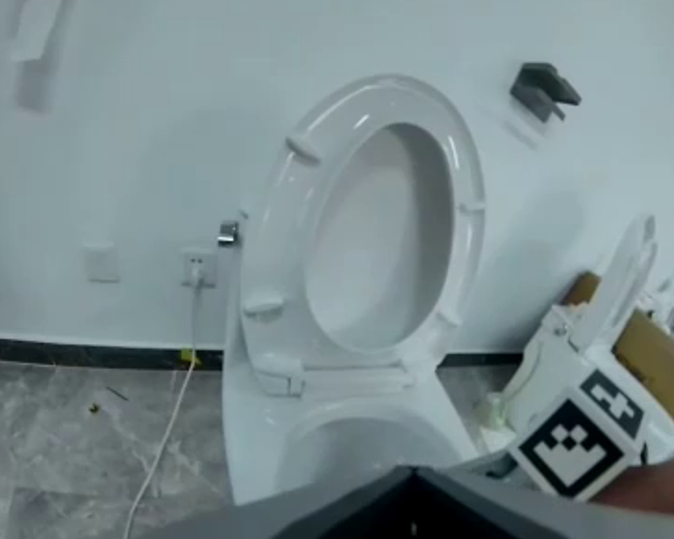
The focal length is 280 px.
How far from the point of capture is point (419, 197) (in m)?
0.413

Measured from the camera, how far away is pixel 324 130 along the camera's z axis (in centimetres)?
32.1

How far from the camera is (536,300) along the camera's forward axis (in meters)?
1.065

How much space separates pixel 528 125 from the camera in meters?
0.679

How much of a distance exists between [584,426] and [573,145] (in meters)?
1.032

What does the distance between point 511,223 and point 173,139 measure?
973 millimetres

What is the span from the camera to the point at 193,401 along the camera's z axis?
2.433 ft

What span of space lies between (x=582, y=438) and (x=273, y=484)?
1.057 feet

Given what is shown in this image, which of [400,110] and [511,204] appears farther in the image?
[511,204]

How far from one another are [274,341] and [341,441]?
25.9 cm

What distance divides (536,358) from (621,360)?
18.96 inches

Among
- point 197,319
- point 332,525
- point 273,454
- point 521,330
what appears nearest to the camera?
point 332,525

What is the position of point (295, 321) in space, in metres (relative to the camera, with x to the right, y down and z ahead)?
(-0.056, 0.067, 0.368)

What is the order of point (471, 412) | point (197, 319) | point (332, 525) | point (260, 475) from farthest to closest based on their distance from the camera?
point (471, 412), point (197, 319), point (260, 475), point (332, 525)

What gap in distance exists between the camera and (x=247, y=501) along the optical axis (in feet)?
0.795

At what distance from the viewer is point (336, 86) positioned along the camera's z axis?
0.585m

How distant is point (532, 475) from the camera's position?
118mm

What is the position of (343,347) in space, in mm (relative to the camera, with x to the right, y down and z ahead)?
(7, 107, 378)

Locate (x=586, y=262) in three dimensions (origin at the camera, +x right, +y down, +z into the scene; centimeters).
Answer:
(116.5, -9.6, 101.3)

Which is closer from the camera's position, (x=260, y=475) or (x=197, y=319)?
(x=260, y=475)

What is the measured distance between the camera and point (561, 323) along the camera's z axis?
0.745 metres

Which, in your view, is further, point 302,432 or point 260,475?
point 302,432

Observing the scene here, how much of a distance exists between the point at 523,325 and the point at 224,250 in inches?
50.38
